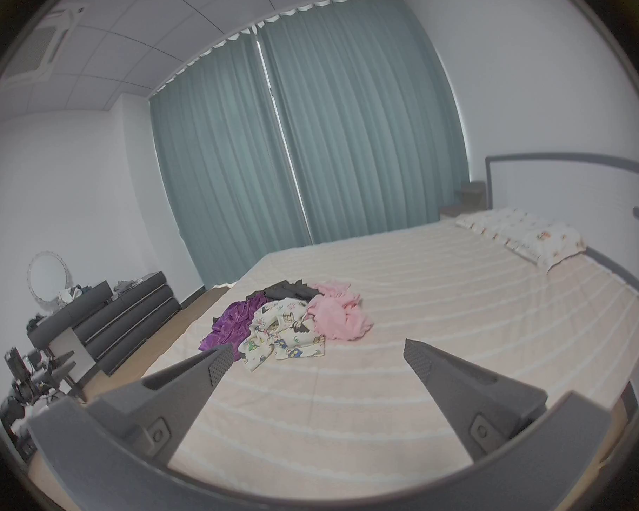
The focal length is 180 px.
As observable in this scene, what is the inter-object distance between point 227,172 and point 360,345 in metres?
1.962

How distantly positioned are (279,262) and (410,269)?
90.2 centimetres

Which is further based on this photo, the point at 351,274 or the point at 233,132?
the point at 233,132

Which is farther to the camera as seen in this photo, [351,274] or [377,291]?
[351,274]

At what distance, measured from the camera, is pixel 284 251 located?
1562 millimetres

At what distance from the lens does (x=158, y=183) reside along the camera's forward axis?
1.696 m

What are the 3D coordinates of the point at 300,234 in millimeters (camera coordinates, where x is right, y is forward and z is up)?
(-191, 1781, 211)

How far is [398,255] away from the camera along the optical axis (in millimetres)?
915

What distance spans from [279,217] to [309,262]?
795 millimetres

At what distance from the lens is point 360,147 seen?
1419 mm

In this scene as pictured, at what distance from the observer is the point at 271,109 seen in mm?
1364

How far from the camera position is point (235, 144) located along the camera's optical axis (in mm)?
1550

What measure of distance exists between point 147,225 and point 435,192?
3.057 meters

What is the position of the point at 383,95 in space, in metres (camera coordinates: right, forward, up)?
(0.562, 1.205, 1.384)

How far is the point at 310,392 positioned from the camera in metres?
0.358

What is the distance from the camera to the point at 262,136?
1488 millimetres

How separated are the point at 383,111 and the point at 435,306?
1.605 m

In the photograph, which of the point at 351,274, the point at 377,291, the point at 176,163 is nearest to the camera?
the point at 377,291

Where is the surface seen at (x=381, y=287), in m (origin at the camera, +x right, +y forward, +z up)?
(0.247, 0.696, -0.125)

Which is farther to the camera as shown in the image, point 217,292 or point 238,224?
point 217,292

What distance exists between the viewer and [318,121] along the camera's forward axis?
1372 mm

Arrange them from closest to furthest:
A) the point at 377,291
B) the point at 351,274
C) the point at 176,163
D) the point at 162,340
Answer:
the point at 377,291
the point at 351,274
the point at 162,340
the point at 176,163

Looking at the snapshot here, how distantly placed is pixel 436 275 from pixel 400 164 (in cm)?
120.5
